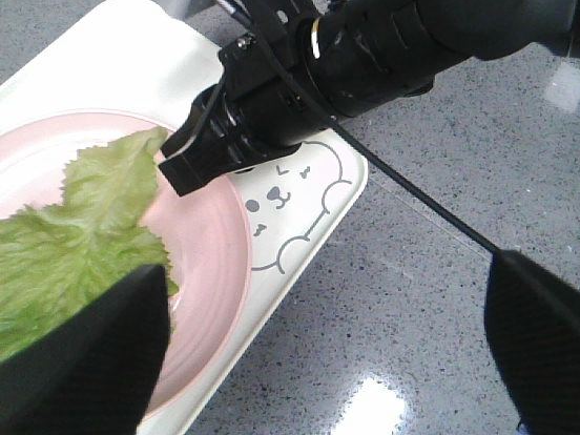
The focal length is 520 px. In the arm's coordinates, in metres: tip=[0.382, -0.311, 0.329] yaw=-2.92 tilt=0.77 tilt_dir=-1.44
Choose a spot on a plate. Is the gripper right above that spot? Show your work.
Plate: pixel (202, 225)
Going straight down, the gripper lands at: (278, 343)
Error right in the picture ~ -0.058 m
Error up in the picture ~ 0.081 m
Picture right, in the arm's axes = (cos(yaw), sin(yaw)) = (cos(-2.92), sin(-2.92)) = (-0.976, -0.220)
Picture up, in the arm's axes = (-sin(yaw), cos(yaw)) = (0.220, -0.976)
Move = error right * picture right + error up * picture up = -0.058 * (-0.976, -0.220) + 0.081 * (0.220, -0.976) = (0.074, -0.066) m
Goal = tip + move = (0.382, -0.311) + (0.074, -0.066) = (0.456, -0.377) m
Length of the move = sqrt(0.074**2 + (-0.066)**2) = 0.099 m
Lined up (within 0.02 m)? 0.099 >= 0.02, so no
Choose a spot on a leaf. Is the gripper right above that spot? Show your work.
Leaf: pixel (68, 250)
Going straight down, the gripper lands at: (278, 343)
Error right in the picture ~ -0.141 m
Error up in the picture ~ 0.056 m
Picture right, in the arm's axes = (cos(yaw), sin(yaw)) = (cos(-2.92), sin(-2.92)) = (-0.976, -0.220)
Picture up, in the arm's axes = (-sin(yaw), cos(yaw)) = (0.220, -0.976)
Move = error right * picture right + error up * picture up = -0.141 * (-0.976, -0.220) + 0.056 * (0.220, -0.976) = (0.150, -0.024) m
Goal = tip + move = (0.382, -0.311) + (0.150, -0.024) = (0.532, -0.335) m
Length of the move = sqrt(0.150**2 + (-0.024)**2) = 0.152 m
Lined up (within 0.02 m)? 0.152 >= 0.02, so no
